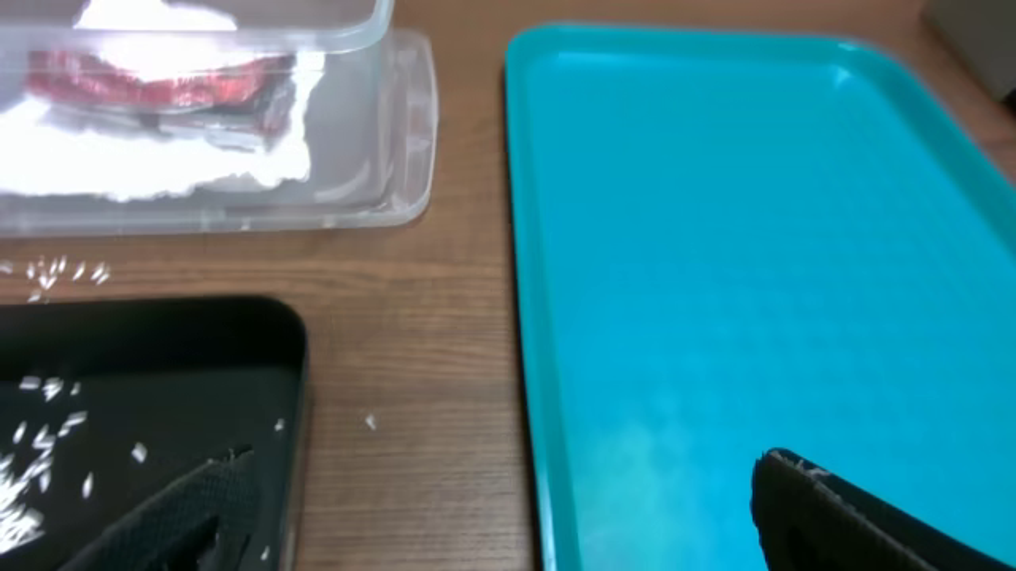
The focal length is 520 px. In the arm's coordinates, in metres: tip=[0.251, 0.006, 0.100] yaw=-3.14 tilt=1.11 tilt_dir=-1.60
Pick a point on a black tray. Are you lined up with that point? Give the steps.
Black tray: pixel (184, 365)
Going straight down, the gripper lands: below the picture
Gap right in the picture ≈ -0.130 m
Gap up in the picture ≈ 0.072 m
Picture right, in the arm's axes = (cos(yaw), sin(yaw)) = (cos(-3.14), sin(-3.14)) = (-1.000, -0.002)
Picture up, in the arm's axes = (-sin(yaw), cos(yaw)) = (0.002, -1.000)
Move = gap right * picture right + gap up * picture up = -0.130 * (-1.000, -0.002) + 0.072 * (0.002, -1.000) = (0.130, -0.072) m
Goal = tip + move = (0.251, 0.006) + (0.130, -0.072) = (0.381, -0.066) m
Length of the move = sqrt(0.130^2 + (-0.072)^2) = 0.149 m
Lined up (within 0.02 m)? 0.149 >= 0.02, so no
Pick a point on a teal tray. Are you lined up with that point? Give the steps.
Teal tray: pixel (764, 205)
Going straight down, the gripper lands: below the picture
Gap right in the picture ≈ 0.158 m
Gap up in the picture ≈ 0.197 m
Picture right, in the arm's axes = (cos(yaw), sin(yaw)) = (cos(-3.14), sin(-3.14)) = (-1.000, -0.002)
Picture up, in the arm's axes = (-sin(yaw), cos(yaw)) = (0.002, -1.000)
Move = gap right * picture right + gap up * picture up = 0.158 * (-1.000, -0.002) + 0.197 * (0.002, -1.000) = (-0.158, -0.197) m
Goal = tip + move = (0.251, 0.006) + (-0.158, -0.197) = (0.093, -0.191) m
Length of the move = sqrt((-0.158)^2 + (-0.197)^2) = 0.253 m
Lined up (within 0.02 m)? 0.253 >= 0.02, so no
